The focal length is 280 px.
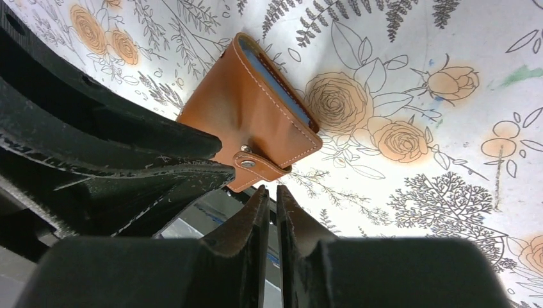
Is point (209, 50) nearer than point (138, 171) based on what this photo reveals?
No

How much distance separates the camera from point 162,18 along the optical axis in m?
0.182

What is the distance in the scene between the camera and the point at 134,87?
24.5 cm

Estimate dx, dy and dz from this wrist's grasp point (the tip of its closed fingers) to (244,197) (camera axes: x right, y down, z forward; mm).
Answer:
(-28, 20, 118)

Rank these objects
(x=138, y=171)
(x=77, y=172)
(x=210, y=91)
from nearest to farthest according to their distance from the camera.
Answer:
1. (x=77, y=172)
2. (x=138, y=171)
3. (x=210, y=91)

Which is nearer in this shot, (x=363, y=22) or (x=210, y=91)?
(x=363, y=22)

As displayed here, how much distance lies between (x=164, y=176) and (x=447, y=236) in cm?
17.3

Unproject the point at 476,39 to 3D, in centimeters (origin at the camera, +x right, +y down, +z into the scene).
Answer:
(8.0, -4.7, 10.9)

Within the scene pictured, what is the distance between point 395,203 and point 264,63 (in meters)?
0.120

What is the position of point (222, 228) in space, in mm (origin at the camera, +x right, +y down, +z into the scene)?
(-17, 23, 90)

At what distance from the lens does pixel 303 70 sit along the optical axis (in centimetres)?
15.4

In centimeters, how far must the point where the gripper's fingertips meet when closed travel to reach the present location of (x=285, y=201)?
2.7

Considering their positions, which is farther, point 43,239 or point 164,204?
point 164,204

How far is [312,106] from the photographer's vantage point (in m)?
0.165

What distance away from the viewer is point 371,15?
0.122 metres

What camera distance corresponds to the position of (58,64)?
0.110 m

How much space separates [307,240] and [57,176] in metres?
0.091

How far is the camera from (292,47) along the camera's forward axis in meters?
0.149

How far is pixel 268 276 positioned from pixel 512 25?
1.058ft

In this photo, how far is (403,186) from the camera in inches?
6.61

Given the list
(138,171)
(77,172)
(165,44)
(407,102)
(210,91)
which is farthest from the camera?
(165,44)

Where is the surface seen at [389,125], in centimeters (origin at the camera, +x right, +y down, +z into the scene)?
(6.2, -1.7, 14.9)

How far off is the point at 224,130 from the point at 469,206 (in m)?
0.154

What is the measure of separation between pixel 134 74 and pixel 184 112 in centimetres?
7.6

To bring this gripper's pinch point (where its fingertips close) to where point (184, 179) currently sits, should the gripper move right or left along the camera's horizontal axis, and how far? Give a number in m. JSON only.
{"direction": "left", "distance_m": 0.046}

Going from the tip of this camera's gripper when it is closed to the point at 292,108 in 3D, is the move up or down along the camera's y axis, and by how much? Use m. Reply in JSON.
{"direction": "up", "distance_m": 0.046}

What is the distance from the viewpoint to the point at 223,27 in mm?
163
